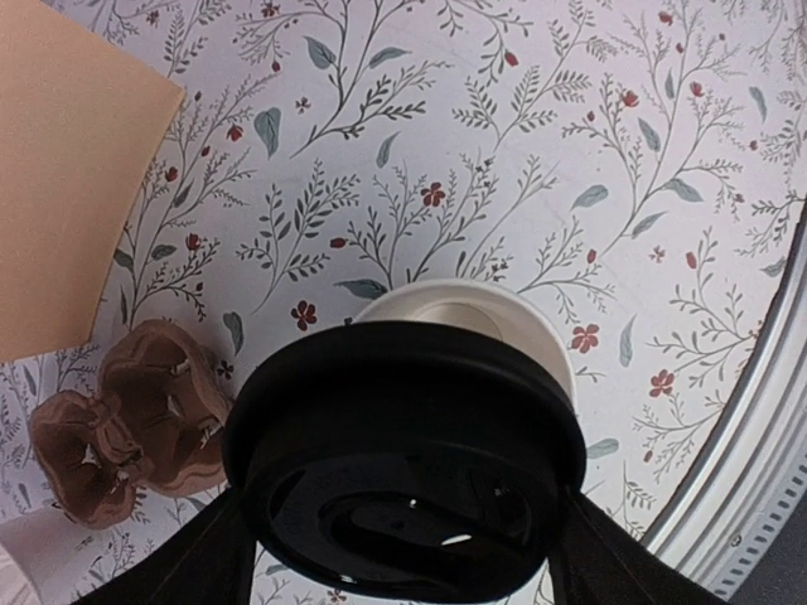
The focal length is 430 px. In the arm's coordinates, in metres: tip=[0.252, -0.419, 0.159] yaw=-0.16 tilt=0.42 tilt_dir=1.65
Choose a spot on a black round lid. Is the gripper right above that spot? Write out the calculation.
Black round lid: at (406, 466)
Where the gripper would land: (401, 513)
Gap right in the image ≈ 0.002 m
Gap up in the image ≈ 0.023 m
Image right, in the arm's axes = (cos(yaw), sin(yaw)) = (cos(-0.16), sin(-0.16)) = (0.987, -0.159)
Image up, in the arm's axes = (-sin(yaw), cos(yaw)) = (0.159, 0.987)
Move = gap right · image right + gap up · image up = 0.002 · (0.987, -0.159) + 0.023 · (0.159, 0.987) = (0.006, 0.022) m
Target = tip + move = (0.252, -0.419) + (0.006, 0.022) = (0.258, -0.397) m
Distance to move = √(0.006² + 0.022²) = 0.023 m
Lined up (within 0.02 m)? 0.023 ≥ 0.02, so no
